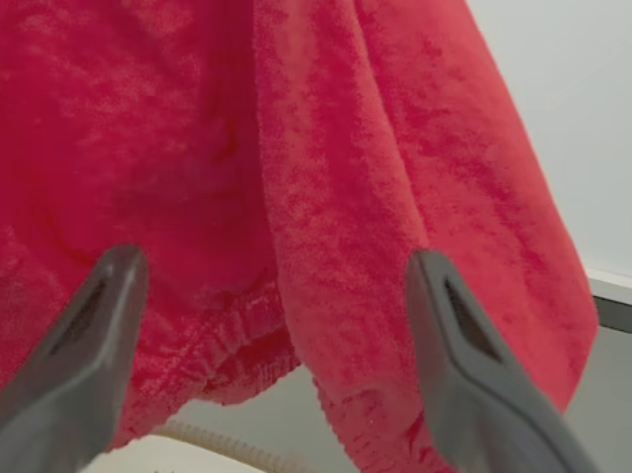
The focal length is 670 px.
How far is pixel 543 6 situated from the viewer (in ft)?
1.920

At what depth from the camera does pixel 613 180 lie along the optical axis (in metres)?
0.649

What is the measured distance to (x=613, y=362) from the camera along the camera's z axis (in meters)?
0.699

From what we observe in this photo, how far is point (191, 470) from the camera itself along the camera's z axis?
440mm

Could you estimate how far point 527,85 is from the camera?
2.078 ft
